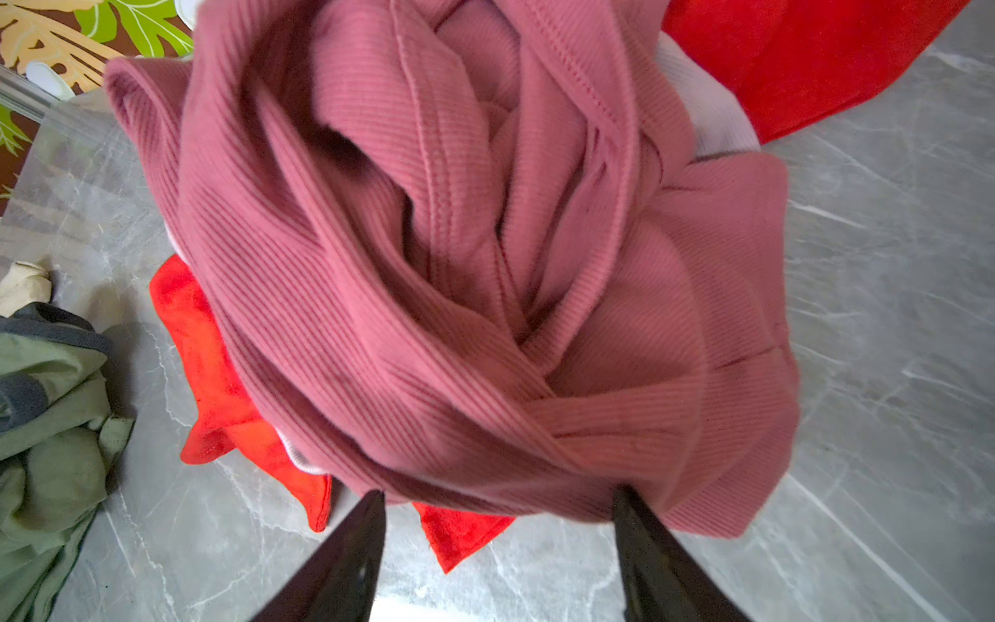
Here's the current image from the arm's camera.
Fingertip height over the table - 105 mm.
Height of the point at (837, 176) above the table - 0 mm.
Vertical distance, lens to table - 204 mm.
